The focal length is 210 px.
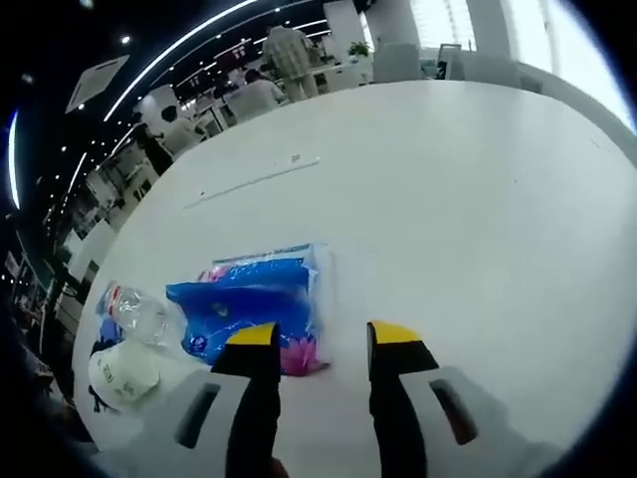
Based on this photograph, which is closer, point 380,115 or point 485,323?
point 485,323

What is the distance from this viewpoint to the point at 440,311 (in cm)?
12.0

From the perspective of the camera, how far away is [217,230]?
25.9 centimetres

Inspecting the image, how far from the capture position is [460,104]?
0.363 metres

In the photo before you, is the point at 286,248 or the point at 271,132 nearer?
the point at 286,248

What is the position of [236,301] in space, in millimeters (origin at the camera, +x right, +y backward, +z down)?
(-61, -136, 47)

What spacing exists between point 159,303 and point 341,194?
0.826 ft

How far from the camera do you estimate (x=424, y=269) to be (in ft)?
0.474

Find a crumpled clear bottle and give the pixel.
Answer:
(139, 314)

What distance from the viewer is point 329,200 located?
23.1 centimetres

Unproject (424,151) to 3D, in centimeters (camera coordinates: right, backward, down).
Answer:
(14.0, -24.8, -11.5)

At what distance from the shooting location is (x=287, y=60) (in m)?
1.717

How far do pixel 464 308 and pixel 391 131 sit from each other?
303mm

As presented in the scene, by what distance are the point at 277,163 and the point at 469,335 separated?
0.348 m

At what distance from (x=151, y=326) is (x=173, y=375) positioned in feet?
0.210

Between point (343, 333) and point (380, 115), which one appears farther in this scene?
point (380, 115)

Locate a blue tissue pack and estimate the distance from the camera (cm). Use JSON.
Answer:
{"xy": [257, 304], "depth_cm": 13.5}

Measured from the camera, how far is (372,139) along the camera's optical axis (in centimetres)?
30.7

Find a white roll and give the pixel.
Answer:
(124, 374)

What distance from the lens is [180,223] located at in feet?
1.037
